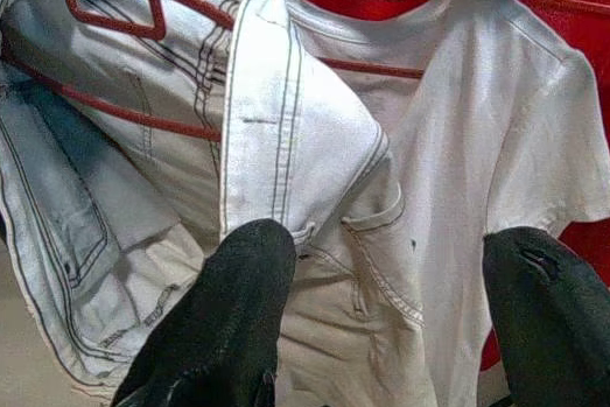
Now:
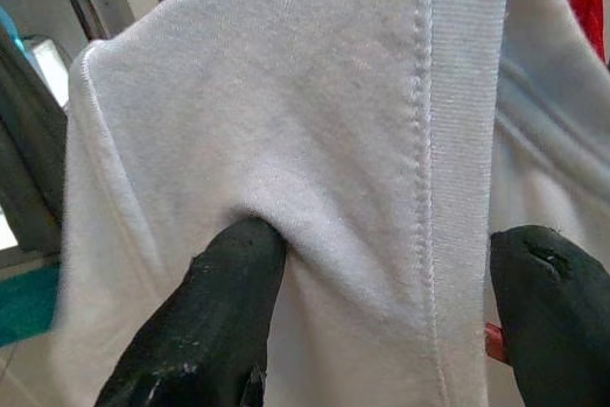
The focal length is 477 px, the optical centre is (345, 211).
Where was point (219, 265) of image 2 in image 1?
on the gripper
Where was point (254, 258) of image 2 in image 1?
on the gripper
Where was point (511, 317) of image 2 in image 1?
on the gripper
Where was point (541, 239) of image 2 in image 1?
on the gripper
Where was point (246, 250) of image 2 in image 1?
on the gripper
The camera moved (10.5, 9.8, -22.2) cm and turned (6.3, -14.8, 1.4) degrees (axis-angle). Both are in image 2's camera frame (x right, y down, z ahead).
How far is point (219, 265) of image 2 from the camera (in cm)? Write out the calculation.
Match in image 1: it moves with the camera, so can't triangulate
Depth by eye ≈ 7.8 cm
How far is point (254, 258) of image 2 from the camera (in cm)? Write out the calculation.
Match in image 1: it moves with the camera, so can't triangulate
Depth by eye ≈ 8.2 cm
